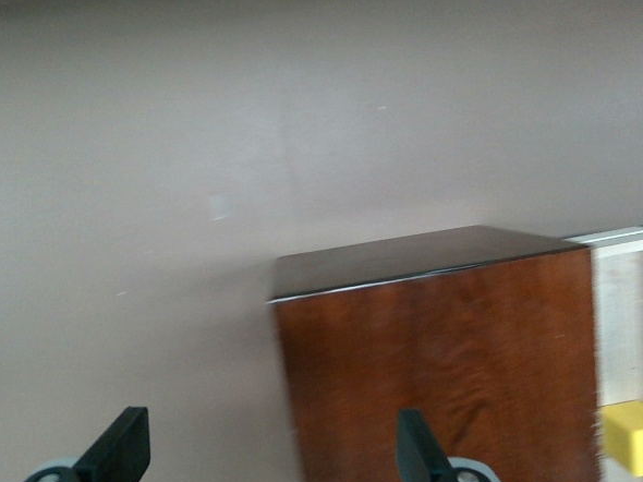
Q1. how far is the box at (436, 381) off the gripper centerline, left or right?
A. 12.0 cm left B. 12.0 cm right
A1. B

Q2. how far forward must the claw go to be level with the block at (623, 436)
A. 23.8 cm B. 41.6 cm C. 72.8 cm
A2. A

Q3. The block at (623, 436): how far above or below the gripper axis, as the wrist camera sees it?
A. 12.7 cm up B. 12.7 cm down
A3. B

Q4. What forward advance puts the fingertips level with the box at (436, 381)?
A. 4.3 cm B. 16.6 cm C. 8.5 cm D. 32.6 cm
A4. B

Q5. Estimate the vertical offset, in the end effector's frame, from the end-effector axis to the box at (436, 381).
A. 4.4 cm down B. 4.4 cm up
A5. A

